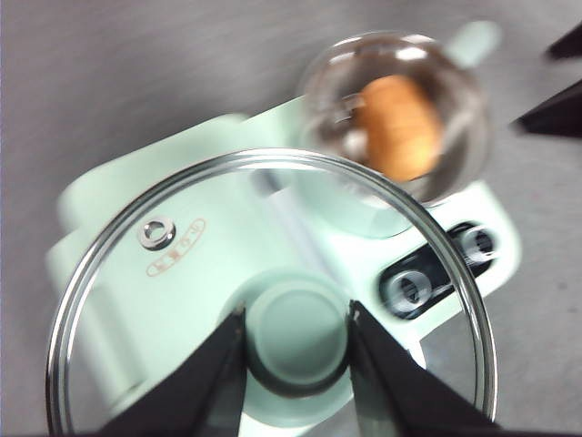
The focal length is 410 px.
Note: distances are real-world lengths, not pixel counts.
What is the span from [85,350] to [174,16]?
15.13 inches

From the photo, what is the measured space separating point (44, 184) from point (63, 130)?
62mm

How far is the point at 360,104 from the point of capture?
0.353 m

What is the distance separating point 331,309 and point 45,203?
39.2 cm

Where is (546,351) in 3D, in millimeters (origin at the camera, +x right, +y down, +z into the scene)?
(260, 139, 434)

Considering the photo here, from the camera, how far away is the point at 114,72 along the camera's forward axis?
0.464m

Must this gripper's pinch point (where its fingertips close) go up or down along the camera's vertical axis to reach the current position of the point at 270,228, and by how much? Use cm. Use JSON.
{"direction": "up", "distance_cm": 2.2}

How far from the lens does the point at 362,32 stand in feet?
1.742

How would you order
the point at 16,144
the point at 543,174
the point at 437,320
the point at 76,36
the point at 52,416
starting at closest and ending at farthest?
1. the point at 52,416
2. the point at 437,320
3. the point at 16,144
4. the point at 76,36
5. the point at 543,174

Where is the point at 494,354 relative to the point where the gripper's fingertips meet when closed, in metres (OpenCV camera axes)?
(0.073, 0.021, 0.032)

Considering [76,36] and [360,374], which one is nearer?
[360,374]

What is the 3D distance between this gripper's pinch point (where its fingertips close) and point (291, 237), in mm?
184

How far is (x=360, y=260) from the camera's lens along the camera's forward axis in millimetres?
376

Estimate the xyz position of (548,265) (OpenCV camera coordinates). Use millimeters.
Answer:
(282, 52, 466)

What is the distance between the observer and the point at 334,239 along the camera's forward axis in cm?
37.8

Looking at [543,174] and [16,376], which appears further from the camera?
[543,174]

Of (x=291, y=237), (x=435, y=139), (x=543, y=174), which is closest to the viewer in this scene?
(x=291, y=237)

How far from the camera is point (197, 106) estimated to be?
464 millimetres

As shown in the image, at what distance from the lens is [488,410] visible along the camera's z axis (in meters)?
0.148

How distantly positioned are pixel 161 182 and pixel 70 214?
206mm

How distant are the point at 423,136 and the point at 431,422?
29.5 centimetres

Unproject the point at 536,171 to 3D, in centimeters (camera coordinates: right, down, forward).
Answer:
(28.9, -5.8, 50.4)

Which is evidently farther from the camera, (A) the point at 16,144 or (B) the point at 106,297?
(A) the point at 16,144

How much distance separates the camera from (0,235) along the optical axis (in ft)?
1.289

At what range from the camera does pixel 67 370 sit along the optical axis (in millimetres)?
143

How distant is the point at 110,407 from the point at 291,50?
1.403 ft

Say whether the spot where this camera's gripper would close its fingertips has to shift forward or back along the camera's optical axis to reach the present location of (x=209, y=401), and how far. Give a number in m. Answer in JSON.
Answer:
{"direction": "back", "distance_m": 0.039}
